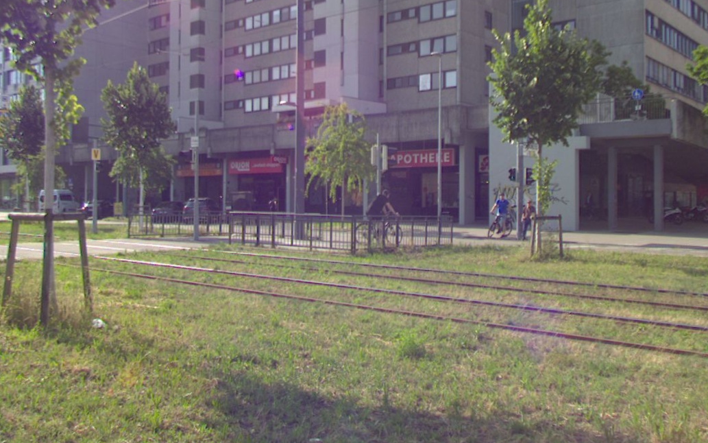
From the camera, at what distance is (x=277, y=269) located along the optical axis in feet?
47.4

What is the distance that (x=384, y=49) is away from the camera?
5755 centimetres

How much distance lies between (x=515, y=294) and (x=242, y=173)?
43061 mm

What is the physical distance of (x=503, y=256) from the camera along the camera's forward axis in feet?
56.9

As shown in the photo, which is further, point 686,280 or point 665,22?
point 665,22

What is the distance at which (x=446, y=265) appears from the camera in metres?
15.0

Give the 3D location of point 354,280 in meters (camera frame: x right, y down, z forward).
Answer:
(-0.01, 1.05, 12.65)

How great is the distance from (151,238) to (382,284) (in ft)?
48.1

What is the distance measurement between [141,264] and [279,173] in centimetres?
3490

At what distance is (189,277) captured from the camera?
498 inches

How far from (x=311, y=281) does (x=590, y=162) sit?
42.4 metres

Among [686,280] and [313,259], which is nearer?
[686,280]

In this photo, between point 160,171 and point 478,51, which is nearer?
point 160,171

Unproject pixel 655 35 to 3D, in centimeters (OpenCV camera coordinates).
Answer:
(2417, -1456, 5457)

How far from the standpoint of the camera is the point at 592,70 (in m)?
16.2

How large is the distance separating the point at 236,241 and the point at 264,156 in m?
34.7

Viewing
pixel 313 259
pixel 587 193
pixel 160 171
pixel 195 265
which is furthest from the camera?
pixel 160 171

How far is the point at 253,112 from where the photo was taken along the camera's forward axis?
225 feet

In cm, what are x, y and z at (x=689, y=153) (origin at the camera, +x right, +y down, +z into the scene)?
(1914, -380, 3919)

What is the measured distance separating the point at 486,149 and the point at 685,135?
1421 centimetres

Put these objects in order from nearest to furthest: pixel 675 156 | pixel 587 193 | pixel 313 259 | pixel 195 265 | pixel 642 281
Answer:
pixel 642 281
pixel 195 265
pixel 313 259
pixel 675 156
pixel 587 193

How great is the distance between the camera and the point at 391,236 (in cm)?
1868

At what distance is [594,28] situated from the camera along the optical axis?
176 feet
